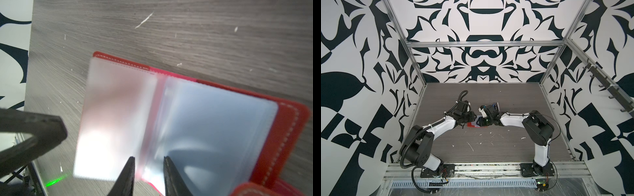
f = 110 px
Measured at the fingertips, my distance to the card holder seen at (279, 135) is 3.4 in.
